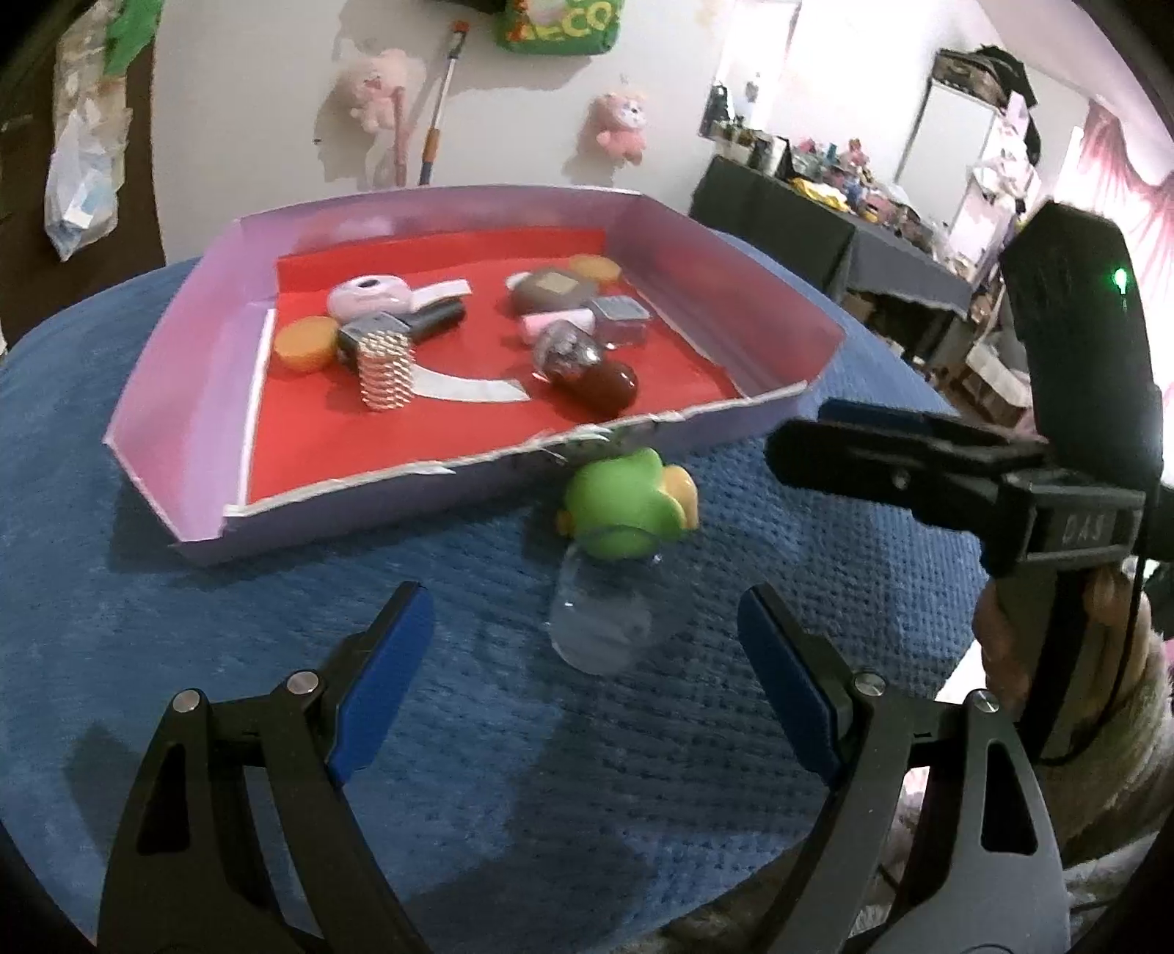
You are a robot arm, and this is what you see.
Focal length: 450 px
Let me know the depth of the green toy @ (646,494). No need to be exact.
15 cm
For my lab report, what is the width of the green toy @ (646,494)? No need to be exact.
3 cm
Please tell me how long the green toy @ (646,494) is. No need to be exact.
5 cm
